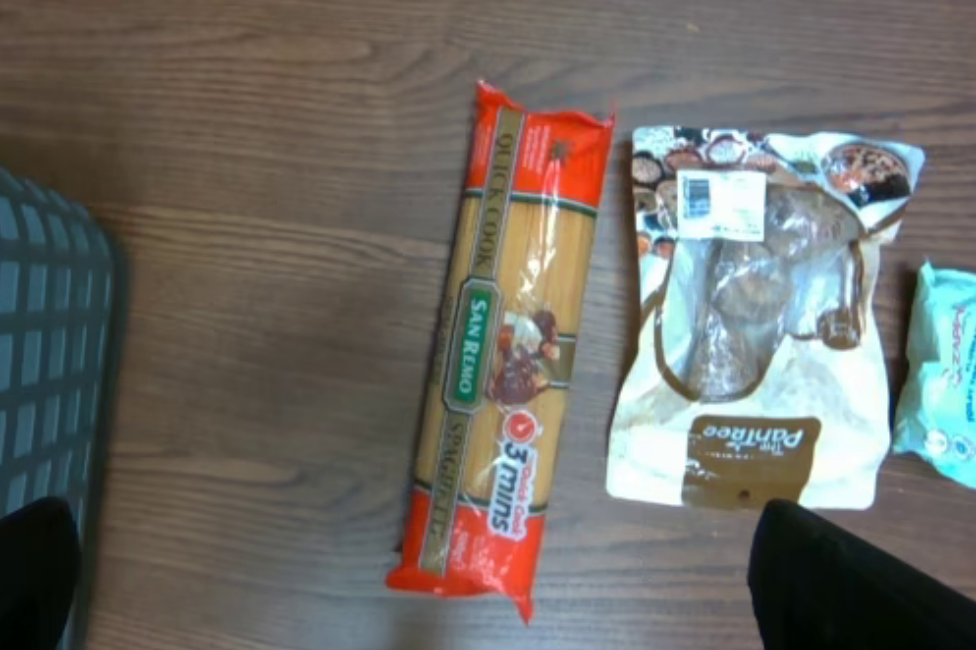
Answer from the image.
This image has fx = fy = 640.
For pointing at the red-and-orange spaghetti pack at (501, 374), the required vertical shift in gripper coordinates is down.
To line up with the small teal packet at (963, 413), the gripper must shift right.
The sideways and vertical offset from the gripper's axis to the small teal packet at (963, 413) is 31.5 centimetres right and 13.7 centimetres down.
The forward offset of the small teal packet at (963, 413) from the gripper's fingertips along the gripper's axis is 22.5 centimetres.
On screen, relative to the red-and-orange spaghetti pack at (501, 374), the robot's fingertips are lower.
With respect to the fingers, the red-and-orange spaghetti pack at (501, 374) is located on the right.
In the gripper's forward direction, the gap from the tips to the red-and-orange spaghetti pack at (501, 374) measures 24.5 centimetres.
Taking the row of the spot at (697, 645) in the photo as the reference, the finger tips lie above it.
